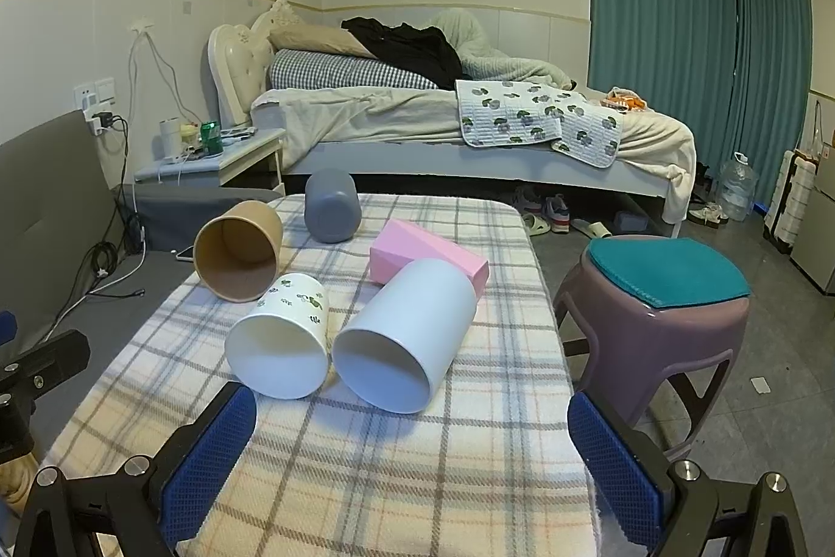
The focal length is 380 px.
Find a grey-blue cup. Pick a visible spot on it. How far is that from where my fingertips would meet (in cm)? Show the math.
Where the fingertips would meet: pixel (416, 382), depth ≈ 12.9 cm
Grey-blue cup: pixel (334, 214), depth ≈ 42.8 cm
Forward = object depth - fingertip depth = 42.8 - 12.9 = 29.9 cm
Right of the fingertips ≈ -9.3 cm
Down from the fingertips ≈ -11.1 cm
Total distance = √(forward² + right² + down²) = √(29.9² + (-9.3)² + (-11.1)²) = 33.2 cm
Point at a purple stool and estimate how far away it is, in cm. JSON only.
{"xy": [638, 343], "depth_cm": 42.7}
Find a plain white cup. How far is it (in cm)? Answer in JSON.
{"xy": [276, 351], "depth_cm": 25.0}
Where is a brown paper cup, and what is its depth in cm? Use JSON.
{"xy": [236, 250], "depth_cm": 39.6}
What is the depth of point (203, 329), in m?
0.31
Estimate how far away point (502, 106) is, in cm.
131.8
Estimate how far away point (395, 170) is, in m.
1.48
